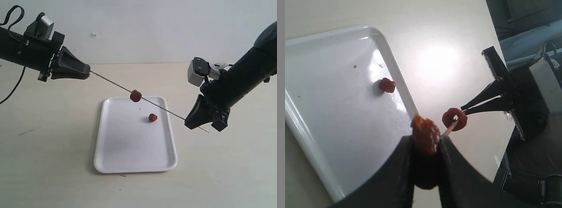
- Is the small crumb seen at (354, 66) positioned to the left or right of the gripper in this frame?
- Left
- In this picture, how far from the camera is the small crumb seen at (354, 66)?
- Approximately 12.3 inches
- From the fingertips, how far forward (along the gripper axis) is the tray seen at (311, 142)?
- Approximately 4.3 inches
